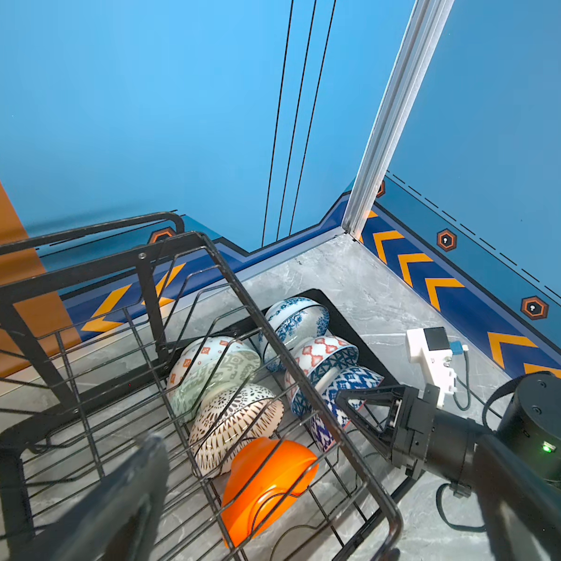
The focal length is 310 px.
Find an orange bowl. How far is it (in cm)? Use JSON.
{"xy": [245, 513], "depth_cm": 29.7}
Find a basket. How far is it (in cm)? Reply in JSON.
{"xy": [32, 462], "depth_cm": 35.2}
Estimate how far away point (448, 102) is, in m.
0.560
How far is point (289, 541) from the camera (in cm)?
35.8
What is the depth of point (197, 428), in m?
0.335
